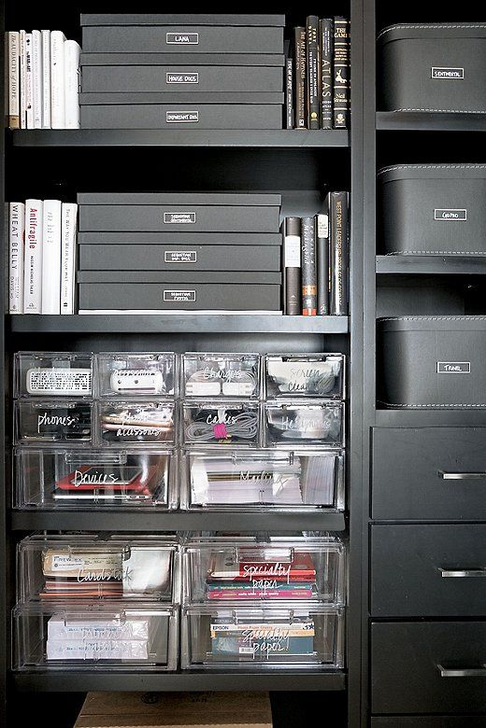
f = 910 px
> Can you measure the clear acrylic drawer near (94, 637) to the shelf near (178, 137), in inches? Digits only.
43
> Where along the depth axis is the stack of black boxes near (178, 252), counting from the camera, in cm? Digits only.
197
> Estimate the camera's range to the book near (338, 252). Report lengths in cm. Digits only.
195
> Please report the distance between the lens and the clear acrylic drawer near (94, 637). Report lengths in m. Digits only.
1.98
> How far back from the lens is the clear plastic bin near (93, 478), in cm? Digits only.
198
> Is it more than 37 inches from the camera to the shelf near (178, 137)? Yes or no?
Yes
